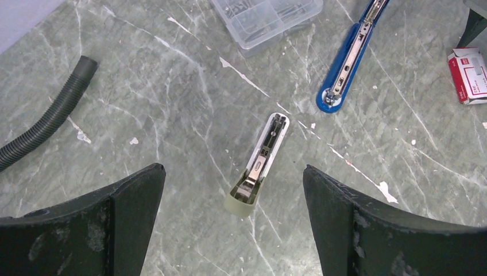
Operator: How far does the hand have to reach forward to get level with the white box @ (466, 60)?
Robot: Around 0.235 m forward.
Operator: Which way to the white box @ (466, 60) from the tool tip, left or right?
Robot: For the white box @ (466, 60), it's right.
